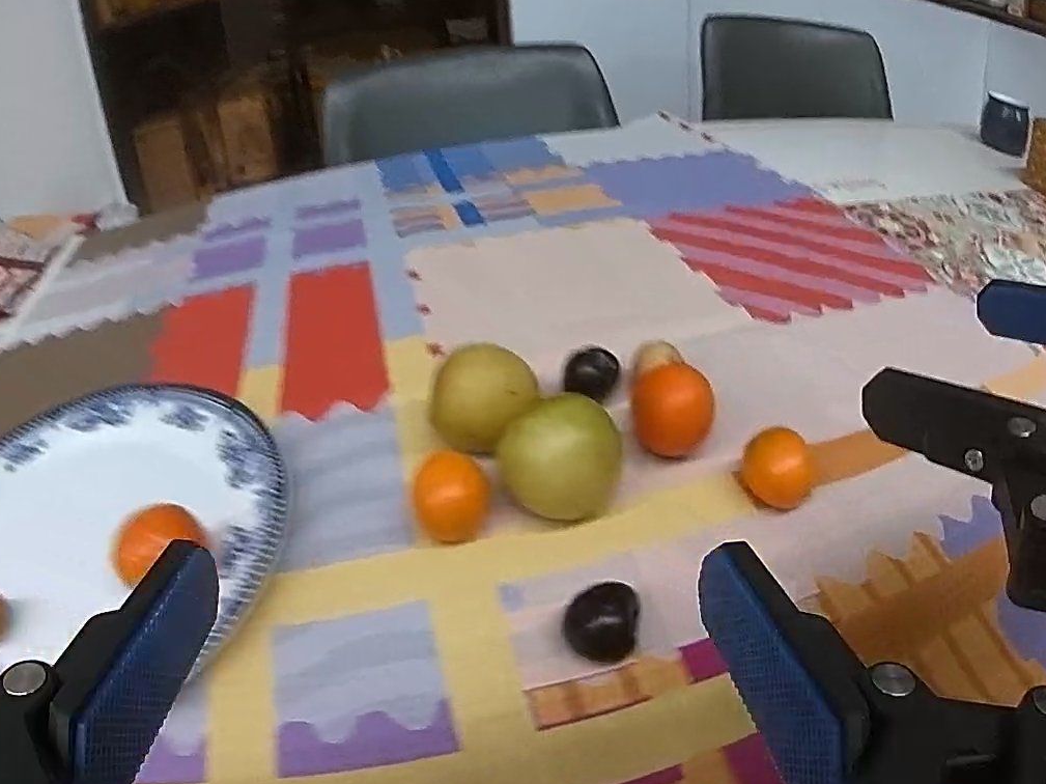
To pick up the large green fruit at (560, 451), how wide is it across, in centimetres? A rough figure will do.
5 cm
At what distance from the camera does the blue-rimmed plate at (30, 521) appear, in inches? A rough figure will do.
10 in
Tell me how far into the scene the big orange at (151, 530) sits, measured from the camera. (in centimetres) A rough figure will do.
22 cm
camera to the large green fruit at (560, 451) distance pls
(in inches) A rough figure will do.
9 in
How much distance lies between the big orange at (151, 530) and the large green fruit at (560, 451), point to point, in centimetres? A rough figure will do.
16 cm
